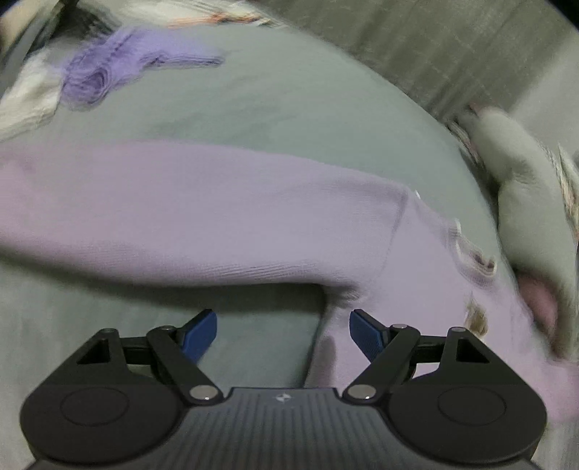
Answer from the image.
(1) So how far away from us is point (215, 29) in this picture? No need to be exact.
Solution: 0.56 metres.
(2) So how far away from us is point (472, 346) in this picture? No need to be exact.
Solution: 0.07 metres.
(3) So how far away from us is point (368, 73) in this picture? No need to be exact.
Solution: 0.94 metres.
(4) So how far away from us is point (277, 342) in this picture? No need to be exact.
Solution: 0.18 metres.
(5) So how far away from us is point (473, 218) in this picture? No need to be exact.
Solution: 0.53 metres.
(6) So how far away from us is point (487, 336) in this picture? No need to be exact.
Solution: 0.28 metres.
